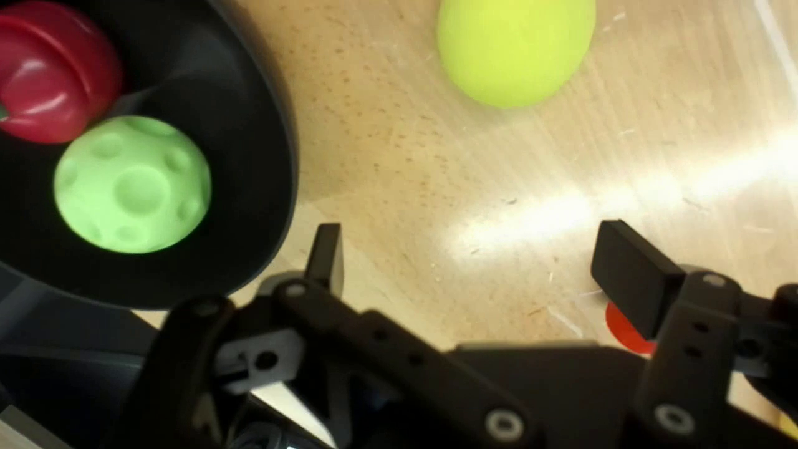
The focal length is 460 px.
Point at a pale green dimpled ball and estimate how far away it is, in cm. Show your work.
Location: (131, 172)
Opposite edges: (94, 127), (171, 244)
Apparent size = sqrt((171 - 94)^2 + (244 - 127)^2) = 140 px
Physical size: about 5.9 cm
Distance from the camera = focal length * physical size / apparent size = 460 * 5.9 / 140 = 19.4 cm
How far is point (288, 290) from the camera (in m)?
0.109
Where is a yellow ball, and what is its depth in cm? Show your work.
Location: (514, 42)
Opposite edges: (440, 53), (585, 53)
Apparent size = 585 - 440 = 145 px
Physical size: about 5.4 cm
Distance from the camera = focal length * physical size / apparent size = 460 * 5.4 / 145 = 17.1 cm
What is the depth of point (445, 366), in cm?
7.8
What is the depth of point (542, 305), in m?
0.303
